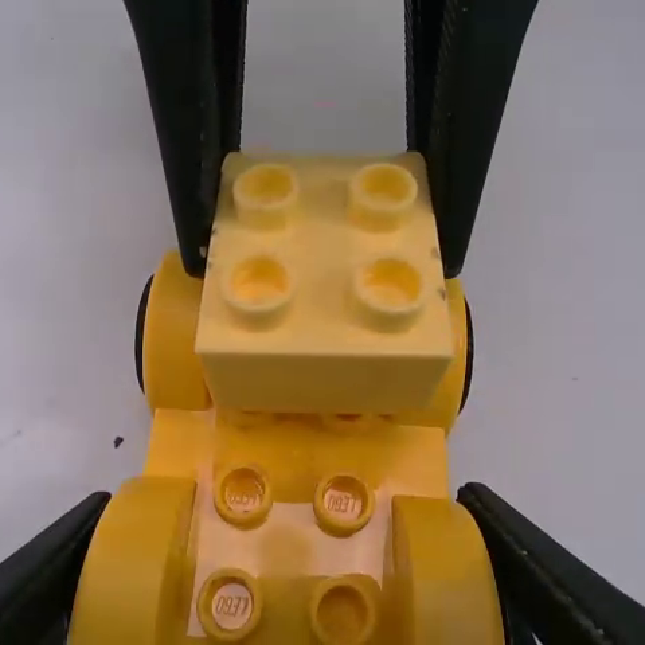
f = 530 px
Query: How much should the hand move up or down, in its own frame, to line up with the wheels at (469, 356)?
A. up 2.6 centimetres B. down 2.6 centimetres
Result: A
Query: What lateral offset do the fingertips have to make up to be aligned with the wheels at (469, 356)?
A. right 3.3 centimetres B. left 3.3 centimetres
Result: A
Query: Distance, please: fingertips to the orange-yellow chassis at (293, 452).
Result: 1.6 centimetres
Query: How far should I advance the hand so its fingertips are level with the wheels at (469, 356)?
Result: 1.3 centimetres
